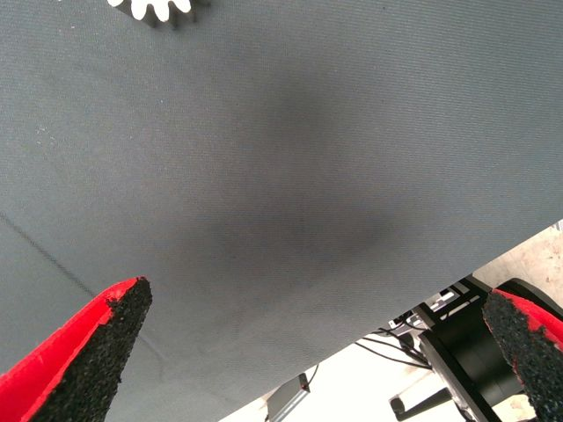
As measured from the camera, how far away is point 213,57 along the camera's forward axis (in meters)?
0.143

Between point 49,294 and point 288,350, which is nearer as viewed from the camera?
point 49,294

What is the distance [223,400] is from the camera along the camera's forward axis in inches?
8.61

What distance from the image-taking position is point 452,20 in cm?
15.4

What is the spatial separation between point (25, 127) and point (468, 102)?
0.204 meters

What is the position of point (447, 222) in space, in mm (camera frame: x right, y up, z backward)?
(92, -5, -196)

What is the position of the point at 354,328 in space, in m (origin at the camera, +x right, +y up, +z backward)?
(0.042, -0.071, -0.214)

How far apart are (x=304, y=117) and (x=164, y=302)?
0.400ft

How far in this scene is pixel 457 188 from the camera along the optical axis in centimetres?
18.8

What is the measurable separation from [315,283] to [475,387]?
371 millimetres

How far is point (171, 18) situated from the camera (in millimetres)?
132

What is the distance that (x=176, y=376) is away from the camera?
0.205 metres

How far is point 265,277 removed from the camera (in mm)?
189

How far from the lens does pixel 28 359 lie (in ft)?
0.206

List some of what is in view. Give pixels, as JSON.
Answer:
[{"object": "gear", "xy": [158, 8]}]

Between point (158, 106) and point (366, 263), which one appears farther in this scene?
point (366, 263)

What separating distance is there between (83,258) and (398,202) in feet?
0.539

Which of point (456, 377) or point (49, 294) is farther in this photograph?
point (456, 377)
